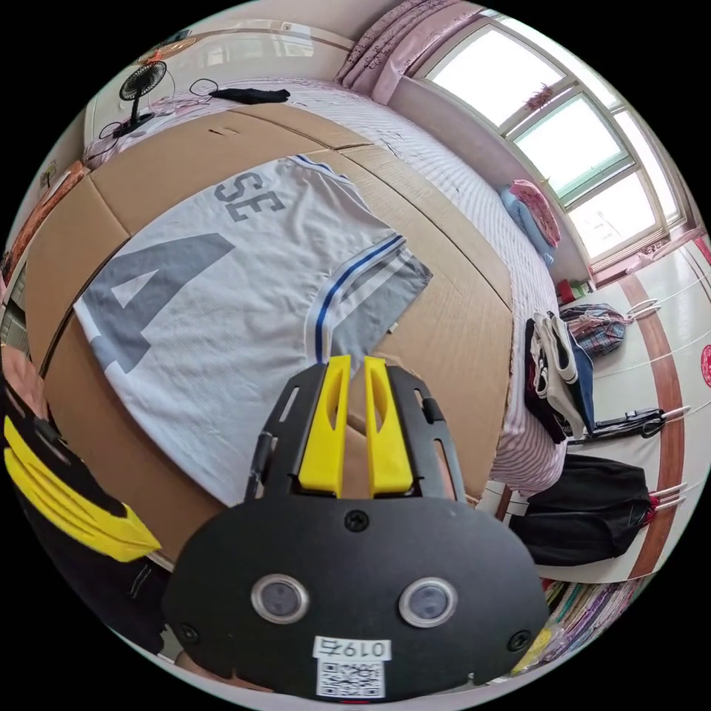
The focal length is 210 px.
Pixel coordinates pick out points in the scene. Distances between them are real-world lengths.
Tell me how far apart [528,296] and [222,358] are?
1306mm

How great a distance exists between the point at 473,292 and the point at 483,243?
39.4 centimetres

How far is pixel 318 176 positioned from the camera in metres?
0.329

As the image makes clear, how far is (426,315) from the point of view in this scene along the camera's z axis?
396mm

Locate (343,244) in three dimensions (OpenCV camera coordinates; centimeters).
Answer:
(-2.1, -20.0, 32.4)

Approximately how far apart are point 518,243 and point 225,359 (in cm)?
191.4

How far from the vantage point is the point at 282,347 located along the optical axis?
250mm

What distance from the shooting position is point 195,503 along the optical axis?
17.0 centimetres

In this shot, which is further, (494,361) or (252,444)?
(494,361)

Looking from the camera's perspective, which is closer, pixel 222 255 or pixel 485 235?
pixel 222 255

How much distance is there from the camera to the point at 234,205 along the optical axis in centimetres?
26.3

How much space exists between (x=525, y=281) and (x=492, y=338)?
84.4 cm

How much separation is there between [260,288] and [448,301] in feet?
1.293

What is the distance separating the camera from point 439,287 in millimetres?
442

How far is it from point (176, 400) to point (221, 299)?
5.49 inches

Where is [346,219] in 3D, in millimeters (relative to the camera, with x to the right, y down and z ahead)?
(-18, -270, 345)

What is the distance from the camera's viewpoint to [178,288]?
0.687 ft

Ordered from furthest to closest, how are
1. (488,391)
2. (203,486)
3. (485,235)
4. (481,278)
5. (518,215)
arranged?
(518,215) > (485,235) > (481,278) > (488,391) > (203,486)

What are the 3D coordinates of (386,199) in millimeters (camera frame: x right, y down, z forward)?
(83, -439, 464)

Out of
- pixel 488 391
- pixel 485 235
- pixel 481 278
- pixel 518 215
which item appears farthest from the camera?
pixel 518 215

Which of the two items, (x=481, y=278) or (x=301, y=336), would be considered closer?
(x=301, y=336)

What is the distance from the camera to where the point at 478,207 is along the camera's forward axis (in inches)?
36.94

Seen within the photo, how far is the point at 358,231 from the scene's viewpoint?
0.346 m
